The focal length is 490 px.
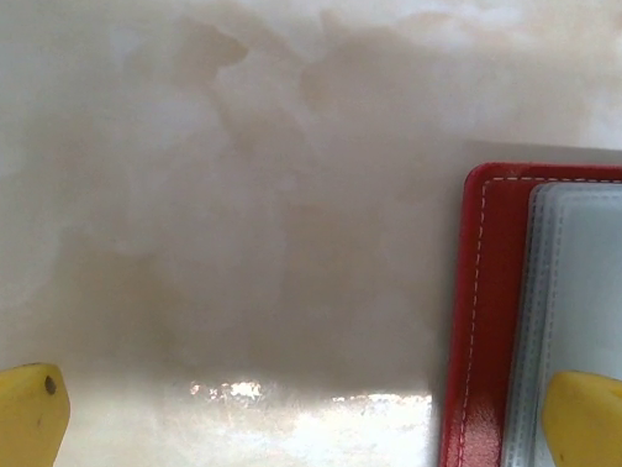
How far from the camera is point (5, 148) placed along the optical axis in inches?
3.76

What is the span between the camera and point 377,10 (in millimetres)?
97

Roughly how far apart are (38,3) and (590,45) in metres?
0.113

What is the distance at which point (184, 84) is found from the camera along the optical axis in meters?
0.096

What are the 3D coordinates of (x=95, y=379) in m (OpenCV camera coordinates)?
(-0.047, 0.032, 0.106)

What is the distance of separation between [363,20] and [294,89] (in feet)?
0.065

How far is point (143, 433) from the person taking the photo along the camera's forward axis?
0.359 feet

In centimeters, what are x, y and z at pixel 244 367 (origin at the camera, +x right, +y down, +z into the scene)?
(-1.5, 3.0, 10.9)

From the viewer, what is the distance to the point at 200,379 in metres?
0.108

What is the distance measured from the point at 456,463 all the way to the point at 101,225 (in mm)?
95

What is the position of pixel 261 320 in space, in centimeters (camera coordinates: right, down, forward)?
(-1.1, 1.9, 10.7)

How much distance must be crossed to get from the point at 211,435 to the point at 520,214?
0.083 meters

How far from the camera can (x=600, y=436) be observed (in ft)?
0.264

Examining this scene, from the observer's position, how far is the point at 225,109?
9.8cm

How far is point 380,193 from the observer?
0.104 m

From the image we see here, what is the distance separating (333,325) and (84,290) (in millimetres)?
54

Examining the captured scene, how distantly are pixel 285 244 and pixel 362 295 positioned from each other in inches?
0.81

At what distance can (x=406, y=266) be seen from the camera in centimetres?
10.7
